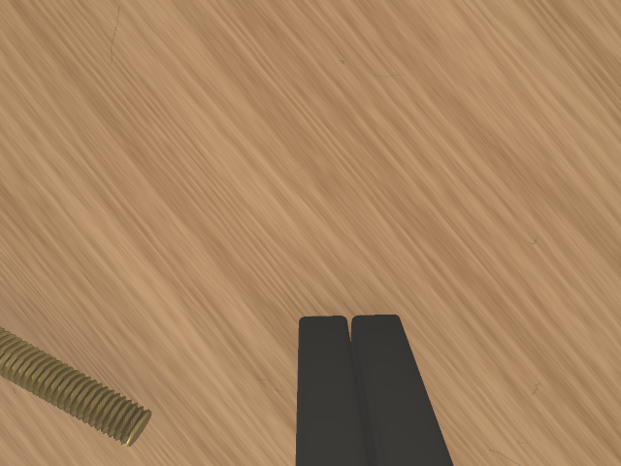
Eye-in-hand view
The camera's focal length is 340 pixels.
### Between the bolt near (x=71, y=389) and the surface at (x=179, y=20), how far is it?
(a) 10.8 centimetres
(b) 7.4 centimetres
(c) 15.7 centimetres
(a)

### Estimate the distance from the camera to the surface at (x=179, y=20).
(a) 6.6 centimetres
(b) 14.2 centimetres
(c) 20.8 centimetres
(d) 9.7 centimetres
(d)

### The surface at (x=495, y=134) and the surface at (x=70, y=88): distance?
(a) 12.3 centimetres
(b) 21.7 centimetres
(a)

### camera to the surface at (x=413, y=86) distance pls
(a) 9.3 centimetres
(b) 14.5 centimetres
(a)

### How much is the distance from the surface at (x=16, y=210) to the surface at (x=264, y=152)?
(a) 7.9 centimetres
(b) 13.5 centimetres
(a)

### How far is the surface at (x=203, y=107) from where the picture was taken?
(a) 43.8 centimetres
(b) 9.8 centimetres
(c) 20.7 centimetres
(b)

